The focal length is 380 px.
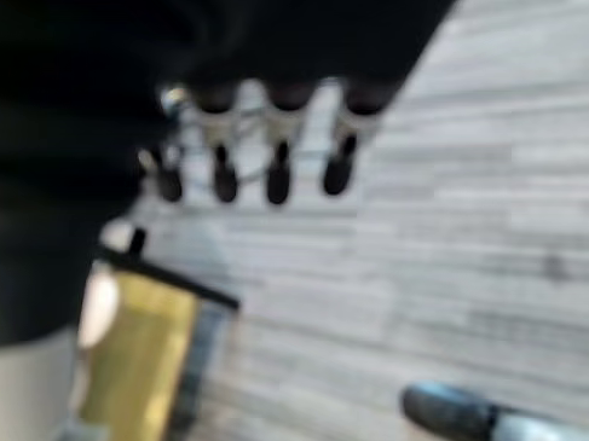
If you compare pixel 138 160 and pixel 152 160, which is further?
pixel 152 160

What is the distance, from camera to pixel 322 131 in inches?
31.16

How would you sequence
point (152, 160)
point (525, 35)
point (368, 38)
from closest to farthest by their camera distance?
point (368, 38), point (152, 160), point (525, 35)

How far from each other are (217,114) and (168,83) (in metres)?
0.06

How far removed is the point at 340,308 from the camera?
632 millimetres

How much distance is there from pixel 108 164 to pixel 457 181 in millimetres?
647

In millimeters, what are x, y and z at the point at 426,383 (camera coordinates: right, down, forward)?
(186, 231, 536)

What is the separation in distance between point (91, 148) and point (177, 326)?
605 millimetres

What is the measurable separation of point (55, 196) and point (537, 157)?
0.68 m

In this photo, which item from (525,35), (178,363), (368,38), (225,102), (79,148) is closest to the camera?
(79,148)

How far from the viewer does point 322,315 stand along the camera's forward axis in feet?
2.09

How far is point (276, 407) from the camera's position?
0.61 metres

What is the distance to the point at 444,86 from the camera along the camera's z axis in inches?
28.46

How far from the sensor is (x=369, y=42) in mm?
87

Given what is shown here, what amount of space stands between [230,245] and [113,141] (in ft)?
2.35

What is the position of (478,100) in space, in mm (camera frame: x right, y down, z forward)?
(300, -194, 687)

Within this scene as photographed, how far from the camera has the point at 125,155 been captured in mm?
69

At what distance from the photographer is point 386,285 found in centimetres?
61.8

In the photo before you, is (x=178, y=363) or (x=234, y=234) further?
(x=234, y=234)

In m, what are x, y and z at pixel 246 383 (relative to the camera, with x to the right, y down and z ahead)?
(-0.084, 0.288, 0.642)

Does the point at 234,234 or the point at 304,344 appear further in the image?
the point at 234,234

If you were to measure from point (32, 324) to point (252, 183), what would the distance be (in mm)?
739

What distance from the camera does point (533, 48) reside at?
2.248 ft
